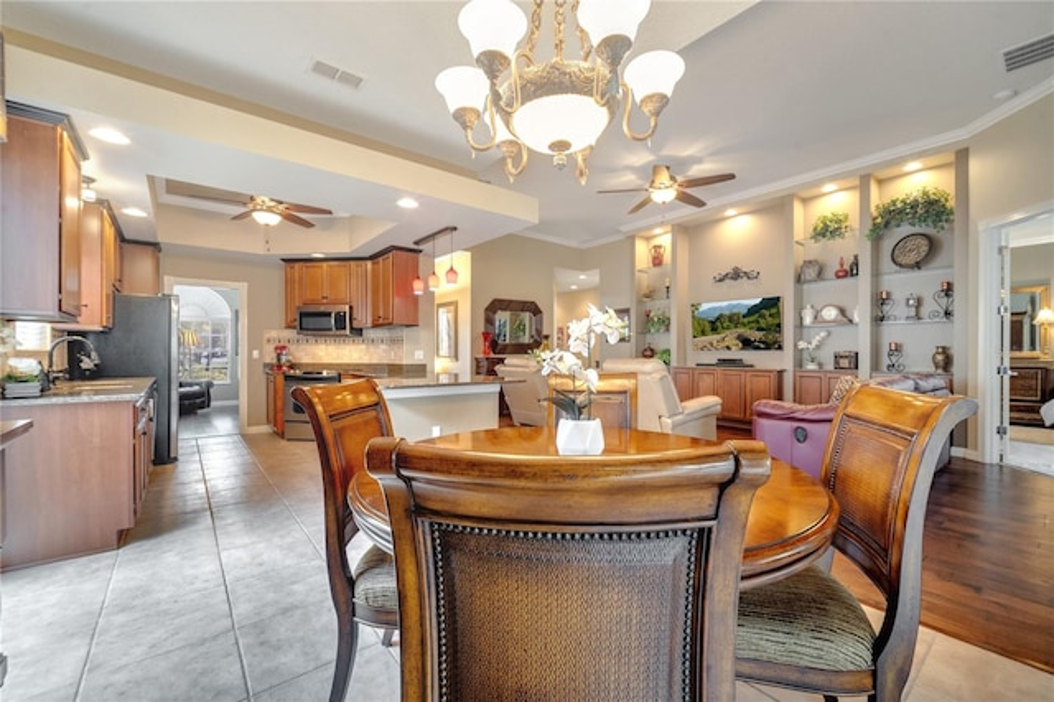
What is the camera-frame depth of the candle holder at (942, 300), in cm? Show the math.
Opposite edges: (944, 280), (944, 319)
Real size parallel to the image plane ~ 42.7 cm
Apparent size = 319 - 280 = 39 px
Focal length ~ 430 px
Distance = focal length * real size / apparent size = 430 * 42.7 / 39 = 470.8 cm
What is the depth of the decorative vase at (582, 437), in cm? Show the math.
Opposite edges: (555, 438), (604, 439)
Real size parallel to the image plane ~ 15.2 cm
Apparent size = sqrt((604 - 555)**2 + (439 - 438)**2) = 49 px
Distance = focal length * real size / apparent size = 430 * 15.2 / 49 = 133.4 cm
